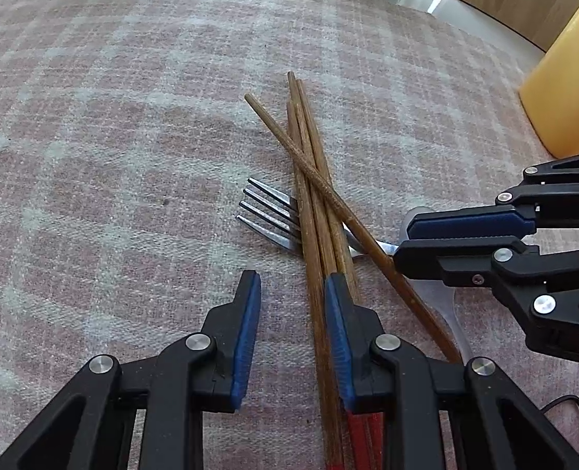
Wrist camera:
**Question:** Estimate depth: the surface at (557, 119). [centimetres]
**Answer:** 19.8 cm

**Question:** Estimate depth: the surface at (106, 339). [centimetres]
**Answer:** 11.1 cm

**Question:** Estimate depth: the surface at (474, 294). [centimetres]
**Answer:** 15.4 cm

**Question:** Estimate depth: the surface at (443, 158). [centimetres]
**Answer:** 18.1 cm

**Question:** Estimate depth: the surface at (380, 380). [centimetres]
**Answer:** 7.1 cm

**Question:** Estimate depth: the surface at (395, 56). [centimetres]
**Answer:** 20.8 cm

